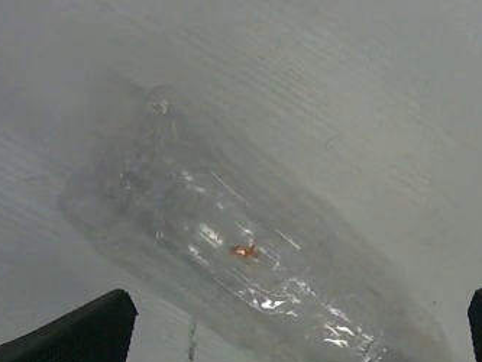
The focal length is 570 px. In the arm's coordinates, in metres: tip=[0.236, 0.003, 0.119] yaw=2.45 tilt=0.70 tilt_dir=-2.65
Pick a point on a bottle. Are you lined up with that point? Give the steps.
Bottle: pixel (181, 201)
Where the gripper would land if lowered vertically: (226, 242)
Gap right in the picture ≈ -0.018 m
Gap up in the picture ≈ 0.019 m
Picture right, in the arm's axes = (cos(yaw), sin(yaw)) = (cos(2.45), sin(2.45)) = (-0.770, 0.638)
Picture up, in the arm's axes = (-sin(yaw), cos(yaw)) = (-0.638, -0.770)
Move = gap right × picture right + gap up × picture up = -0.018 × (-0.770, 0.638) + 0.019 × (-0.638, -0.770) = (0.002, -0.026) m
New position = tip + move = (0.236, 0.003) + (0.002, -0.026) = (0.238, -0.023) m
Distance to move = √(0.002² + (-0.026)²) = 0.026 m
Lined up (within 0.02 m)? 0.026 ≥ 0.02, so no
